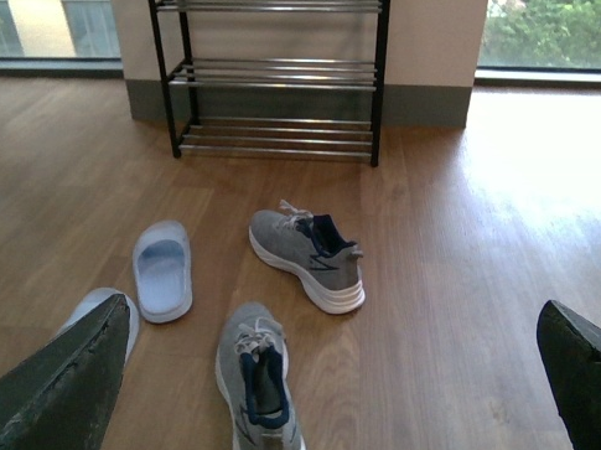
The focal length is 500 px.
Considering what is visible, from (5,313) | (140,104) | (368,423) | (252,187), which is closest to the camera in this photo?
(368,423)

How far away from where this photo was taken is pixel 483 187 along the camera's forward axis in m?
1.124

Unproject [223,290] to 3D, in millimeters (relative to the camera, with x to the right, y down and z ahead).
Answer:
(-130, 110, 838)

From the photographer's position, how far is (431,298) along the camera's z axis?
0.833 m

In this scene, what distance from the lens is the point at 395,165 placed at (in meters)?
1.214

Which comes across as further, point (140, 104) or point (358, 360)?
point (140, 104)

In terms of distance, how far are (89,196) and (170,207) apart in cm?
19.4

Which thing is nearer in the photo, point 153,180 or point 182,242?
point 182,242

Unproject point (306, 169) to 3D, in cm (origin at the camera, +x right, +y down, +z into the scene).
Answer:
(1.5, -13.5, 118.8)

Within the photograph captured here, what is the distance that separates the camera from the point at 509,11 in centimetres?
152.3

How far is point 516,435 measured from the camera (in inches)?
25.19

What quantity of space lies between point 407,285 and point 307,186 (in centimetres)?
36.7

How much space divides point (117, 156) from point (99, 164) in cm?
4.9

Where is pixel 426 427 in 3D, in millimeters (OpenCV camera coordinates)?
(163, 261, 649)

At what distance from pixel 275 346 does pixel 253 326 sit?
56 mm

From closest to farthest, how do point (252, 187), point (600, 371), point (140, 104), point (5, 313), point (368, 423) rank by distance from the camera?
point (600, 371) → point (368, 423) → point (5, 313) → point (252, 187) → point (140, 104)

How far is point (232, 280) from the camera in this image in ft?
2.812

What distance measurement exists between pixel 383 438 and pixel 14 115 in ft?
4.539

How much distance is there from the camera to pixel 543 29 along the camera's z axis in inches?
60.67

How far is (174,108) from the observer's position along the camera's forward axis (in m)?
1.357

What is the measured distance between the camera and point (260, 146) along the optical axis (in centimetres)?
125.6

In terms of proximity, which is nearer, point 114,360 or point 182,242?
point 114,360

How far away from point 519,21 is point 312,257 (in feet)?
4.028
